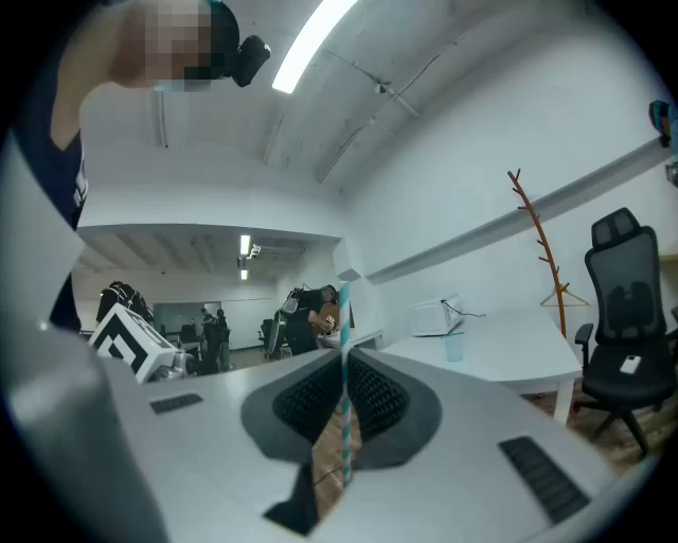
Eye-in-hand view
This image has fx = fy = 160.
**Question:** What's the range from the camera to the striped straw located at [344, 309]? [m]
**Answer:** 0.110

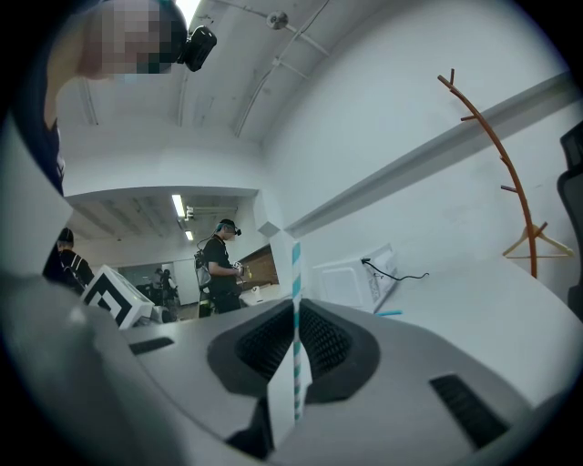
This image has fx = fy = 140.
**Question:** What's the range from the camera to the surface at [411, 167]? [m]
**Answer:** 0.739

